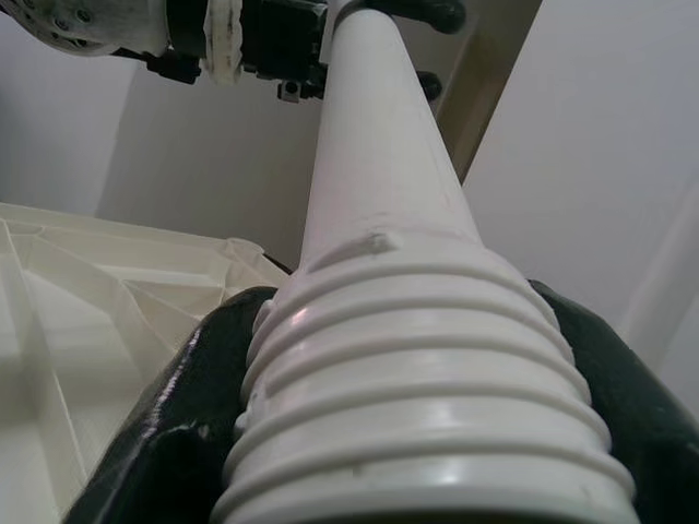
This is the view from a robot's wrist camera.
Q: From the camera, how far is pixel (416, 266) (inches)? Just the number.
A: 2.3
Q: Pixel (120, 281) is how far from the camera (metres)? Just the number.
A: 0.393
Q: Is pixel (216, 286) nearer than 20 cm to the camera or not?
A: no
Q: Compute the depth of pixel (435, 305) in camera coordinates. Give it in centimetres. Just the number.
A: 5.8
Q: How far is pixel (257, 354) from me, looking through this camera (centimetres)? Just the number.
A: 6.4
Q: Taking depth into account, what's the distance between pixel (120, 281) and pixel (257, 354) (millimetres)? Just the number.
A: 381
